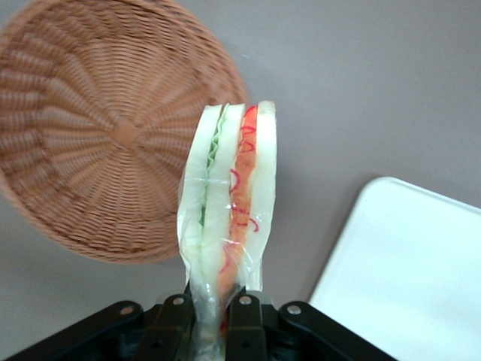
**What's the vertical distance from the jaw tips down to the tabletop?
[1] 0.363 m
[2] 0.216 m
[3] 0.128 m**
[2]

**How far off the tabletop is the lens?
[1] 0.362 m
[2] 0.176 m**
[1]

